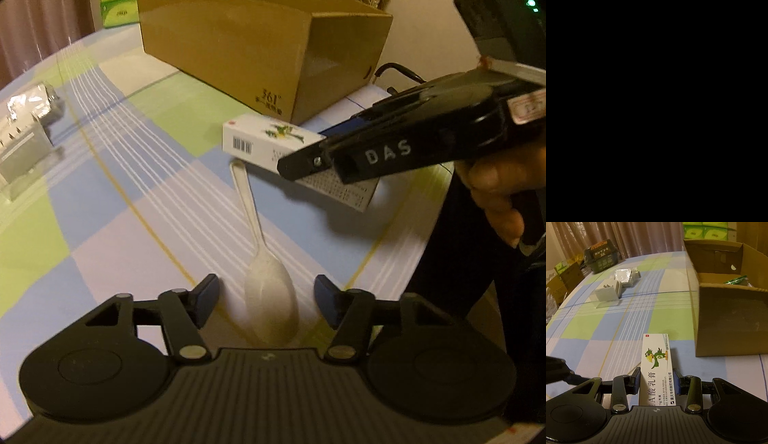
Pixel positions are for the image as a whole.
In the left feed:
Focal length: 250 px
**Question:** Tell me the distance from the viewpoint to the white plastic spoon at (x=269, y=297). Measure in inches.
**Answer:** Looks like 5.9 in.

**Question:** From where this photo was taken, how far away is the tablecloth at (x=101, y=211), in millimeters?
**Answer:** Estimated at 191 mm.

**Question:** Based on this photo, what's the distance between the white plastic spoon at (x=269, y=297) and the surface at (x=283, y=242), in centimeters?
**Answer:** Approximately 5.3 cm.

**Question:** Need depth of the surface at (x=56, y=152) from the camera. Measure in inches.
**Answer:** It's 8.7 in away.

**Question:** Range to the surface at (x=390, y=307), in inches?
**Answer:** 3.4 in from the camera.

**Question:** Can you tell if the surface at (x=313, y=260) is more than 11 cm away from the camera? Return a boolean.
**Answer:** True

